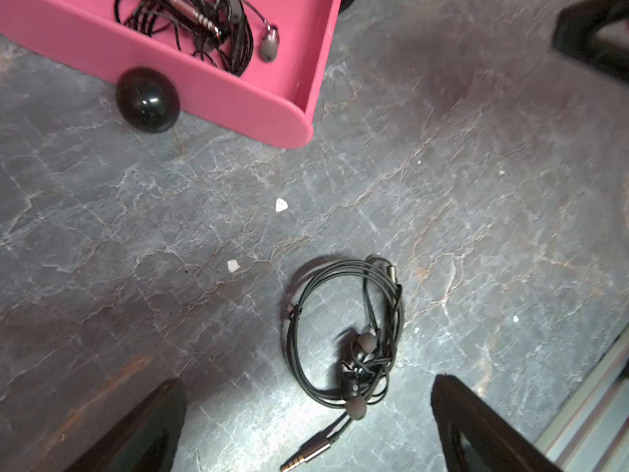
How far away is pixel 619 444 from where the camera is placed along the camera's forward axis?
0.820ft

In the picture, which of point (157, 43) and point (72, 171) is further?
point (72, 171)

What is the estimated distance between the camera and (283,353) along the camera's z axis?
170mm

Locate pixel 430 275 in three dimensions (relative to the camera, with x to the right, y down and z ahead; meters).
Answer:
(0.090, 0.029, 0.217)

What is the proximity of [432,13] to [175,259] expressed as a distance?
319 mm

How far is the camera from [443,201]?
0.236 metres

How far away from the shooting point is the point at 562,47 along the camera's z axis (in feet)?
0.404

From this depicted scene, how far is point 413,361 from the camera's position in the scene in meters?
0.199

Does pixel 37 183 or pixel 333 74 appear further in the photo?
pixel 333 74

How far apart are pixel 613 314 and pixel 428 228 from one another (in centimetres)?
23.0

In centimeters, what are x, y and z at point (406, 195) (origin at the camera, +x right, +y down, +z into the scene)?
(7.4, -3.1, 22.4)

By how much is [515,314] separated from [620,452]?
0.495 feet

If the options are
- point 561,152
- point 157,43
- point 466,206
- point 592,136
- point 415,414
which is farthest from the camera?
point 592,136

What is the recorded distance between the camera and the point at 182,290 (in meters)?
0.157

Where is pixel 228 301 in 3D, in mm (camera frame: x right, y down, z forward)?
(-51, 36, 164)

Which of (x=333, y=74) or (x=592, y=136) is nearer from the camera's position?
(x=333, y=74)

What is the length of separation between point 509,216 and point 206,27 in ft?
0.913

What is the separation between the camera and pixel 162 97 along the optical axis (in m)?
0.141

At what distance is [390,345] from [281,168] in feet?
0.440

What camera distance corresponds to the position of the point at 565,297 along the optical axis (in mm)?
265

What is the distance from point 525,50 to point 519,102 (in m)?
0.073

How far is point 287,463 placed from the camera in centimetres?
15.8

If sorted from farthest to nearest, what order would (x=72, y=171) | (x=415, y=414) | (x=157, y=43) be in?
(x=415, y=414), (x=72, y=171), (x=157, y=43)
